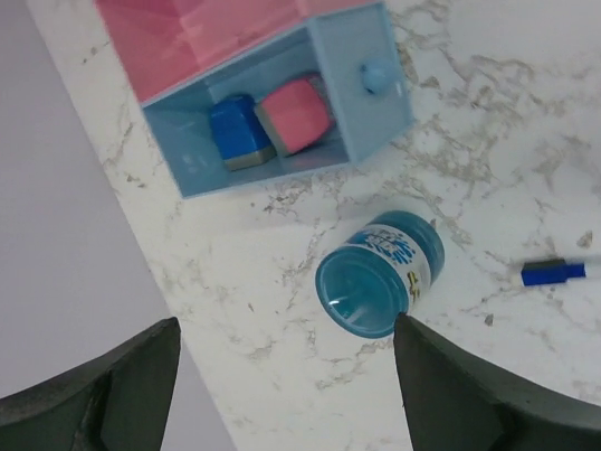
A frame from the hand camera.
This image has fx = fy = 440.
Grasp planning: width of the blue jar, in m? Format: JSON

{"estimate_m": 0.06}

How far from the camera would you say the pink eraser located at column 296, row 112 is, in m? Format: JSON

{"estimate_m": 0.29}

Tell me which of the blue-capped pen and the blue eraser located at column 238, row 129 sits nearer to the lens. Format: JSON

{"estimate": "blue-capped pen"}

The blue jar — how long is it, in m? Format: JSON

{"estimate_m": 0.09}

How far is the light blue bin from where the picture was taken, in m? Format: JSON

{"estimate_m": 0.24}

